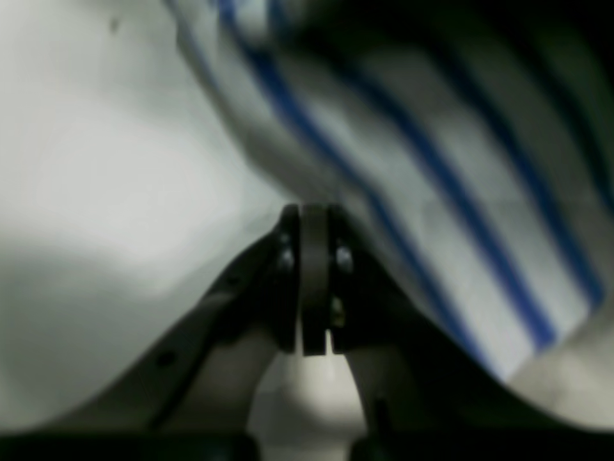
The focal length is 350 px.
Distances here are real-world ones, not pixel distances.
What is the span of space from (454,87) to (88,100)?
11.9cm

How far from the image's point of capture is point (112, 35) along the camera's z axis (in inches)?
4.33

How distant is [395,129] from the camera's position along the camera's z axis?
0.387 ft

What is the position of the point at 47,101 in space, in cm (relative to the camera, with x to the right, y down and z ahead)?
(-8.2, -4.1, 11.0)

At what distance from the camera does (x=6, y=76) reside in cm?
11.0

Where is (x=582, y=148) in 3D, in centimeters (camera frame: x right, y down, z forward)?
(9.3, -2.8, 11.7)

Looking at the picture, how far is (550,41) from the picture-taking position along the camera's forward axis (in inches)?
4.35

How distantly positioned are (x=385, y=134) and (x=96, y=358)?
0.402ft

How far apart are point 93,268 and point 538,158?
154mm

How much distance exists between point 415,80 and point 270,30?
5.0cm

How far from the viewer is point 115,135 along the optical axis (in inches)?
4.38

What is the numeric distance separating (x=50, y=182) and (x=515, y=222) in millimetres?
156

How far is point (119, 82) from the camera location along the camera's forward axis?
110mm

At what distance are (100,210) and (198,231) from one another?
1.29 inches

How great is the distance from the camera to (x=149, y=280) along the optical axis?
114 mm

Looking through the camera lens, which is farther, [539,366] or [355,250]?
[539,366]

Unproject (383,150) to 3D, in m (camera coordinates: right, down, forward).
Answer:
(0.026, -0.027, 0.119)

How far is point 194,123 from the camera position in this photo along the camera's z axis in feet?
0.369

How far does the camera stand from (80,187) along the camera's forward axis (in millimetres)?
113
